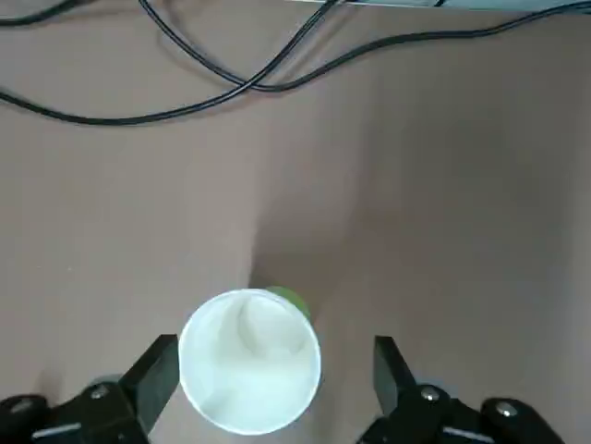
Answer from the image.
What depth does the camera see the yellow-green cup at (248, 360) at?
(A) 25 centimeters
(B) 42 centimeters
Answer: (A) 25 centimeters
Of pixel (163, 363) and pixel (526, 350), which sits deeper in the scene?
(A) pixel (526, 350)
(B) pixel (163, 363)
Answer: (A) pixel (526, 350)
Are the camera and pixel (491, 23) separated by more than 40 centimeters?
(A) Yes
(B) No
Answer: (B) No
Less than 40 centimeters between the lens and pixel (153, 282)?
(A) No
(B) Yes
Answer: (B) Yes
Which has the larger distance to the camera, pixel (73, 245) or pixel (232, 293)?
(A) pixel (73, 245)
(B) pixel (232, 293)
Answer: (A) pixel (73, 245)
